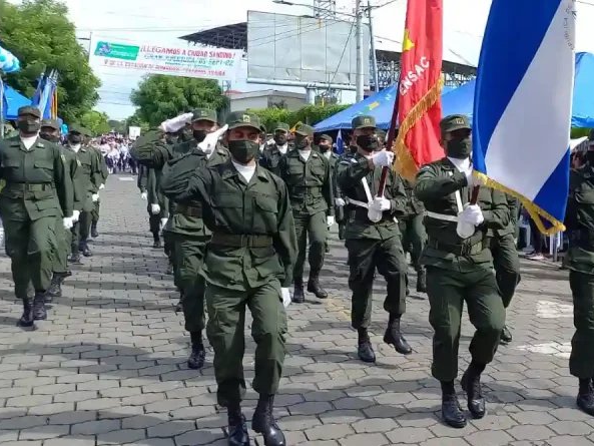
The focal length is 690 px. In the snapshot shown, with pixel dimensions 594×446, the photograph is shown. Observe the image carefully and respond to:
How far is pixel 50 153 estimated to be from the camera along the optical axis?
7212 mm

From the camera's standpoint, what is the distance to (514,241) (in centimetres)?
625

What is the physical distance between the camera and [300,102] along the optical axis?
60687mm

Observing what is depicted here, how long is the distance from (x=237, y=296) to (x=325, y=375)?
167 centimetres

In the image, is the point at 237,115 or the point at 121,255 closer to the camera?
the point at 237,115

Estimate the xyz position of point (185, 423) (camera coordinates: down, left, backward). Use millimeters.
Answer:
(1334, 739, -4664)

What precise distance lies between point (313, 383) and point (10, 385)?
7.64 ft

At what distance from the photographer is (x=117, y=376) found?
5.64m

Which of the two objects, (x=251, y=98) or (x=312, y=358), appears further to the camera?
(x=251, y=98)

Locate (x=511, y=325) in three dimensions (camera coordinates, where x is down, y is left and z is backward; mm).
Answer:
(1109, -2324, -7425)

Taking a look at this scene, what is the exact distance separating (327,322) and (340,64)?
113ft

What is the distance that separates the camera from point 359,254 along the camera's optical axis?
6117 mm

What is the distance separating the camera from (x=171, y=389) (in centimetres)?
532

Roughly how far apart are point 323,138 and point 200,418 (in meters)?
6.66

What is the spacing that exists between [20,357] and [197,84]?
5330cm

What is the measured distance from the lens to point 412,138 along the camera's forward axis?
5337mm

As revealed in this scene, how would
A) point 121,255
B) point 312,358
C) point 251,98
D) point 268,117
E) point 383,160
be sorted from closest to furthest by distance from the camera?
point 383,160 → point 312,358 → point 121,255 → point 268,117 → point 251,98

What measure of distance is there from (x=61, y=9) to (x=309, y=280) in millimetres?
32474

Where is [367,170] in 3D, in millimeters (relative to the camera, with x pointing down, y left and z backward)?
(-417, -562, -5541)

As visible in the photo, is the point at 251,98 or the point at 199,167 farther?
the point at 251,98

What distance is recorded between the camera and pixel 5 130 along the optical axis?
18080 mm

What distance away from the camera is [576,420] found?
4.68 metres

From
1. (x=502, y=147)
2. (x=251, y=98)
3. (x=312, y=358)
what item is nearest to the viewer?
(x=502, y=147)
